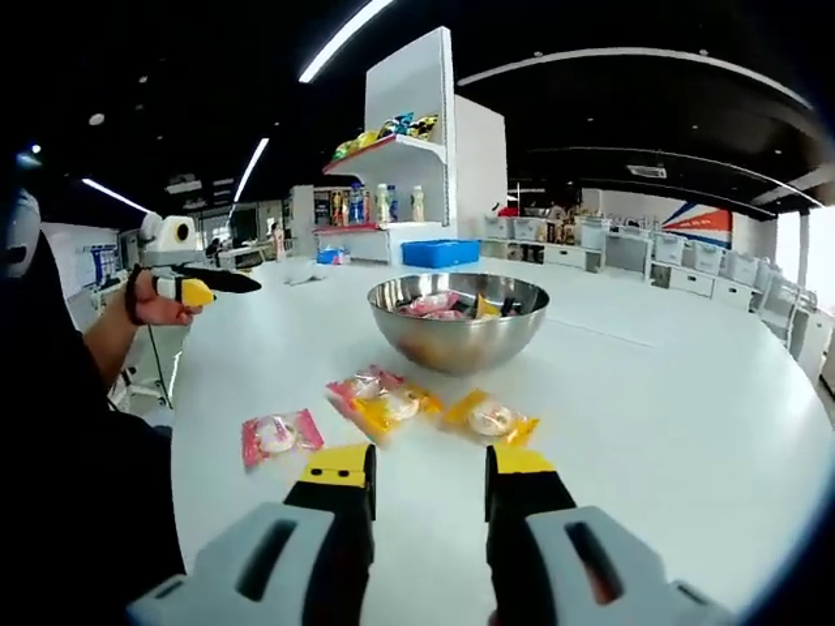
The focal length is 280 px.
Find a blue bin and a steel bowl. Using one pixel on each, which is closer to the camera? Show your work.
Blue bin: at (440, 252), depth ≈ 95.5 cm
Steel bowl: at (457, 344), depth ≈ 22.8 cm
Comparison: 22.8 < 95.5
Closer to the camera: steel bowl
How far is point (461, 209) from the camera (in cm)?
281.7
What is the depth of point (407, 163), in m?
1.220
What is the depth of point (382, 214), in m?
1.093
